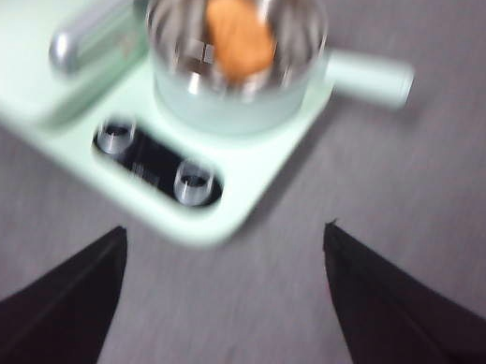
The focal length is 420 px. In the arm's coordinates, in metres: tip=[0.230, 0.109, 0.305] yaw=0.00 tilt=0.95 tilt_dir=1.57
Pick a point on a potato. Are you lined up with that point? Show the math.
Potato: at (239, 34)
Going straight down, the gripper lands at: (220, 356)
Gap right in the image ≈ 0.012 m
Gap up in the image ≈ 0.234 m
Image right, in the arm's axes = (cos(yaw), sin(yaw)) = (cos(0.00), sin(0.00)) = (1.000, 0.000)
Image up, in the arm's axes = (-sin(yaw), cos(yaw)) = (0.000, 1.000)
Move = gap right × image right + gap up × image up = 0.012 × (1.000, 0.000) + 0.234 × (0.000, 1.000) = (0.012, 0.234) m
Target = tip + move = (0.230, 0.109) + (0.012, 0.234) = (0.242, 0.343) m
Length of the move = √(0.012² + 0.234²) = 0.234 m
Lined up (within 0.02 m)? 0.234 ≥ 0.02, so no
